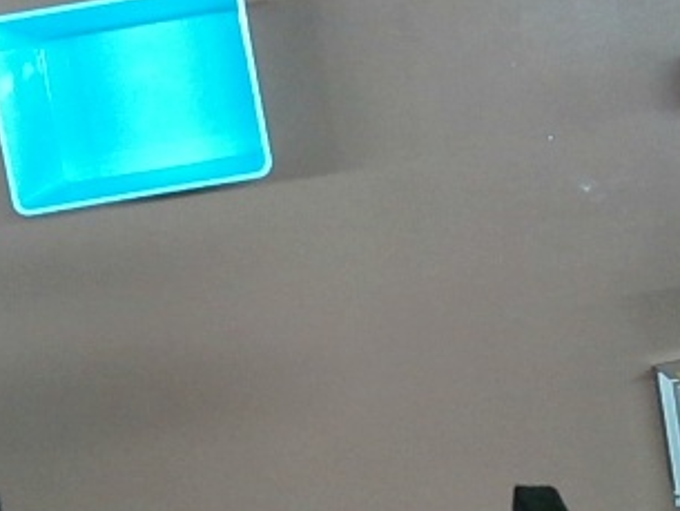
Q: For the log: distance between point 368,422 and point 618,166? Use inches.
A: 8.9 inches.
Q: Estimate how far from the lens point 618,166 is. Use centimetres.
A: 53.8 centimetres.
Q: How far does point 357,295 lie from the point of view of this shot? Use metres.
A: 0.550 metres.
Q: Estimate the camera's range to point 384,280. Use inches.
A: 21.6 inches.
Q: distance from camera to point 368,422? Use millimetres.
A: 567 millimetres.
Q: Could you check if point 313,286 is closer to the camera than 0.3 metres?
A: Nope.
